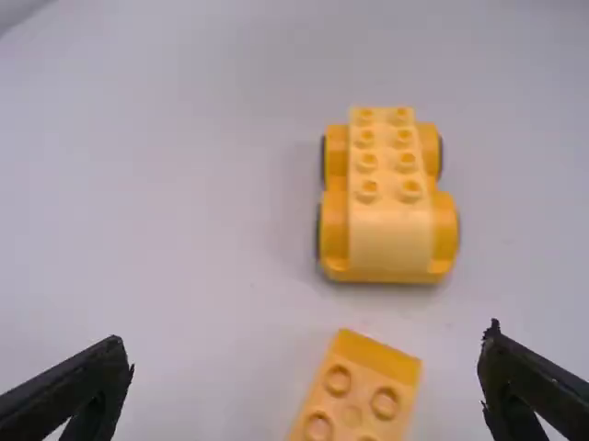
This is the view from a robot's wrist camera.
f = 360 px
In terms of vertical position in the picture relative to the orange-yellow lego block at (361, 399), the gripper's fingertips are further up.
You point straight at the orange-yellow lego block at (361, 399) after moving 0.019 m to the right and 0.030 m down.
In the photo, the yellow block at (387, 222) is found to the right of the gripper.
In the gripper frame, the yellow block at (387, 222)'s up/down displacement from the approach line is 0.013 m up.
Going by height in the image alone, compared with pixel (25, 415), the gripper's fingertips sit higher.
